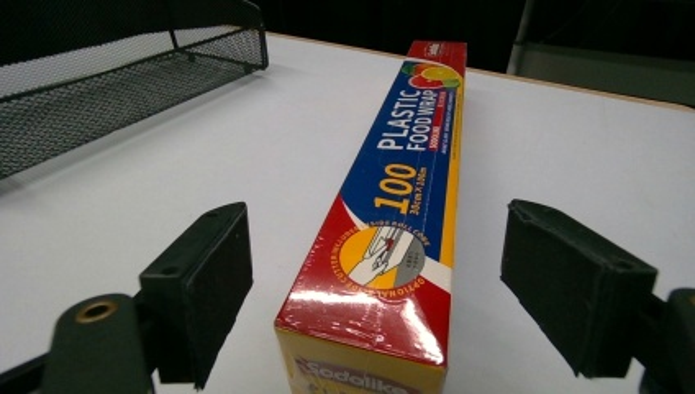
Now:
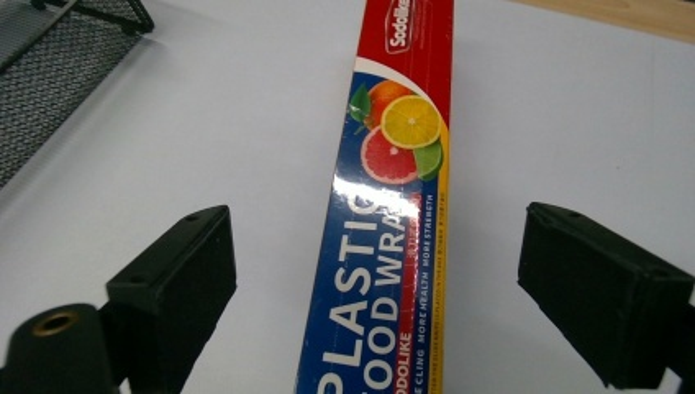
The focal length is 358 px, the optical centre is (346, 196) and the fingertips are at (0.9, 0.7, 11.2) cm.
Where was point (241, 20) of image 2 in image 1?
[324, 73]
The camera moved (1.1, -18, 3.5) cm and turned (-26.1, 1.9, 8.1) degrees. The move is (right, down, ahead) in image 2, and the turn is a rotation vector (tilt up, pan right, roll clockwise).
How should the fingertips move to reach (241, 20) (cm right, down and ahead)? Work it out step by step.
In image 1: (324, 73)
Lens distortion: small
Without the rotation = (324, 73) rotated by (26.1, -1.9, -8.1) degrees = (265, -155)
Disparity in y = -155 - 20 = -175 px
Pixels from centre = -155 - 196 = -351 px
Depth = (focal length × move down - pixels from centre × move ahead) / disparity = (358 × (-18) - (-351) × 3.5) / (-175) = (-6444 - (-1228.5)) / (-175) = -5215.5 / (-175) = 29.8 cm
Right of the camera ≈ -8.8 cm
Down from the camera ≈ -14.8 cm
Offset = (right, down, depth) - fingertips = (-8.8, -14.8, 29.8) - (0.9, 0.7, 11.2) = (-9.7, -15.5, 18.6) cm
Would closing now pinch that exact spot? no
